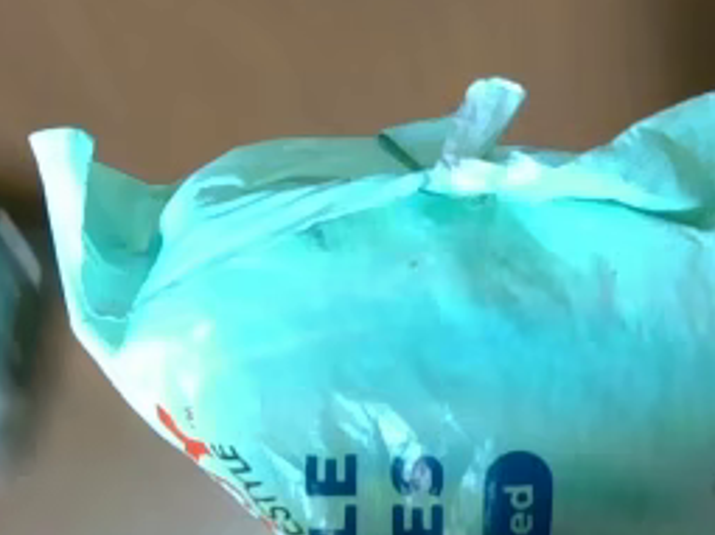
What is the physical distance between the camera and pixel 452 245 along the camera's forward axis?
77 millimetres

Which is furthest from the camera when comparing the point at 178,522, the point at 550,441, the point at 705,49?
the point at 178,522

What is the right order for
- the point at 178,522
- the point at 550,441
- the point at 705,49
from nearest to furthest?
the point at 550,441 → the point at 705,49 → the point at 178,522

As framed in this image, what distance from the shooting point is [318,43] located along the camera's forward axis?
248 mm

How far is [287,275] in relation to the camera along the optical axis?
0.080 meters

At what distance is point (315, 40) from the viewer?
0.248m

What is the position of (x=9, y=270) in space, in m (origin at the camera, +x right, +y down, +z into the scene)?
(-0.089, 0.001, 0.250)

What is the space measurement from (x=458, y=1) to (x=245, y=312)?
178mm

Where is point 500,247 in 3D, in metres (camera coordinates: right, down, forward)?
(0.012, -0.002, 0.076)

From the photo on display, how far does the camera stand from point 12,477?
0.262 metres

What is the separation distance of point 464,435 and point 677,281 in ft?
0.072

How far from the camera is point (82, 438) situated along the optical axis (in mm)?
257

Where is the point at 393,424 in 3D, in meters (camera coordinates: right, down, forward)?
(0.003, 0.013, 0.072)

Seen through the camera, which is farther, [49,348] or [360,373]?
[49,348]

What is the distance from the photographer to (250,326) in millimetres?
79

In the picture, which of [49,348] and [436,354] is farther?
[49,348]

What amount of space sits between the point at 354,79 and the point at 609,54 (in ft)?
0.218

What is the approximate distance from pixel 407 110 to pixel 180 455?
0.359 ft

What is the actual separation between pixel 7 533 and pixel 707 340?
23.6 centimetres

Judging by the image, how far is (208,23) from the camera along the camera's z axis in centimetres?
25.7

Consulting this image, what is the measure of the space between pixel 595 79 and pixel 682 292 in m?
0.164

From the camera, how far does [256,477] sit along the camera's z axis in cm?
7.5

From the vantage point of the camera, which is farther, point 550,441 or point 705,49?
point 705,49
